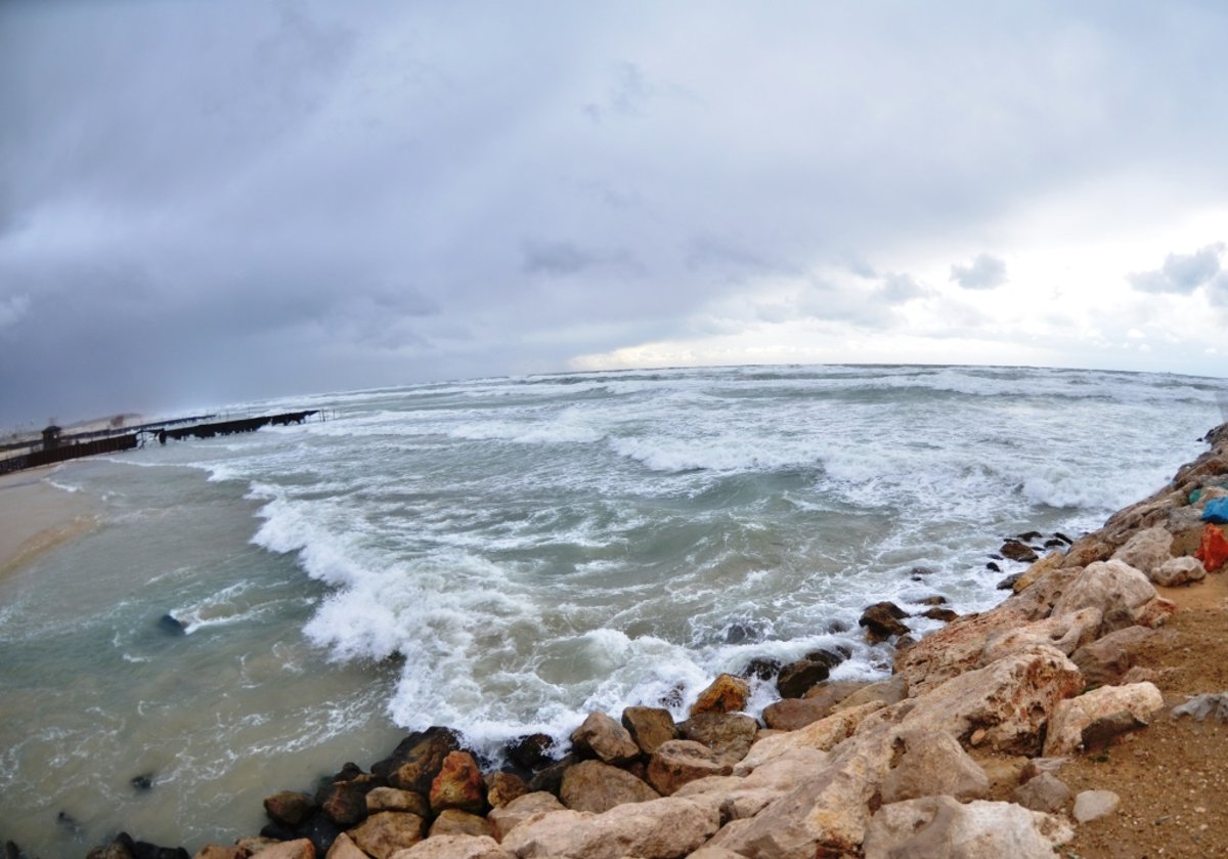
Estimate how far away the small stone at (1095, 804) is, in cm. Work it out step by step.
Opposite edges: (1071, 812), (1119, 796)
True span ≈ 22.6 cm
Span in the image = sqrt((1119 - 1071)^2 + (812 - 796)^2) = 51 px
Focal length ≈ 630 px
Distance from the camera = focal length * true span / span in the image = 630 * 22.6 / 51 = 279.2 cm
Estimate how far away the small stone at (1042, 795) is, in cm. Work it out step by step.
Opposite edges: (1014, 793), (1071, 793)
True span ≈ 27.3 cm
Span in the image = 1071 - 1014 = 57 px
Distance from the camera = focal length * true span / span in the image = 630 * 27.3 / 57 = 301.7 cm
